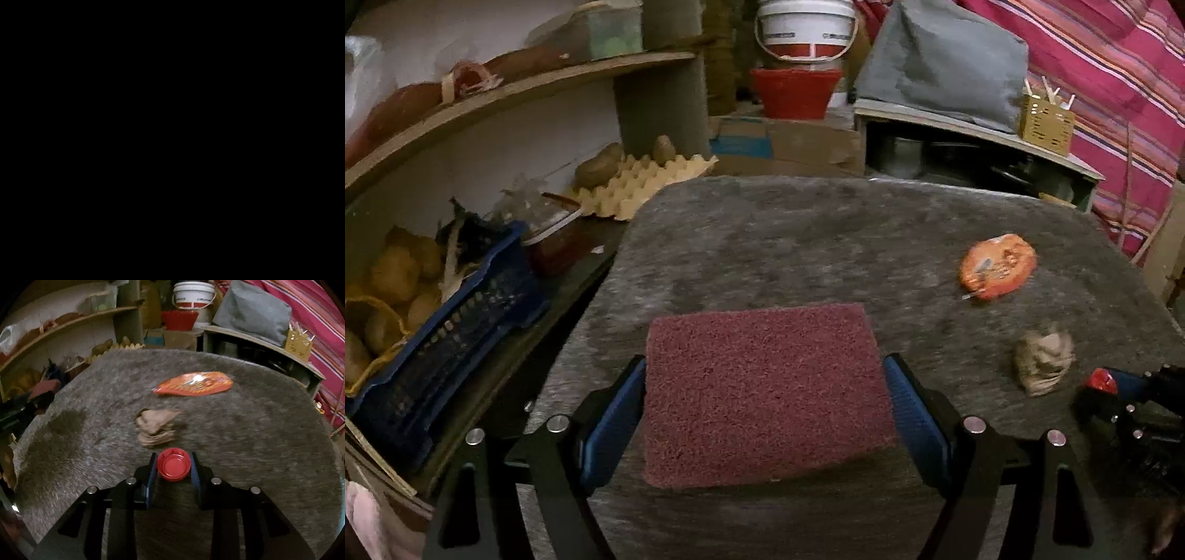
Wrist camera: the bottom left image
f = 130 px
Input: Which one is closer up, the red bottle cap at (173,467) or the spot at (215,438)? Use a full sentence.
Output: Of the red bottle cap at (173,467) and the spot at (215,438), the shallower in depth is the red bottle cap at (173,467).
Input: What depth would a depth sensor at the camera report for the crumpled brownish paper wad at (156,426)? Use a full sentence.
Output: The distance between the lens and the crumpled brownish paper wad at (156,426) is 13.8 centimeters.
Input: how far away is the crumpled brownish paper wad at (156,426) from the red bottle cap at (173,467)
Use a full sentence.
Output: The red bottle cap at (173,467) and the crumpled brownish paper wad at (156,426) are 4.8 centimeters apart.
Input: So how far away from us is the flat orange snack wrapper at (194,384) in this picture? Use a full sentence.
Output: Measured from the camera, the flat orange snack wrapper at (194,384) is 23.7 centimeters away.
Input: i need the depth for the spot at (177,445)
Use a full sentence.
Output: Judging by eye, the spot at (177,445) is 15.8 centimeters from the camera.
Input: the depth at the spot at (140,452)? Use a full sentence.
Output: The camera sees the spot at (140,452) at a depth of 15.3 centimeters.
Input: Between the spot at (171,348) and the spot at (272,500), which is nearer the lens? Use a full sentence.
Output: Out of the spot at (272,500) and the spot at (171,348), closest to the camera is the spot at (272,500).
Input: How far is the spot at (278,465) from where the picture was taken? Use a full sentence.
Output: In this image, the depth of the spot at (278,465) is roughly 12.5 centimeters.
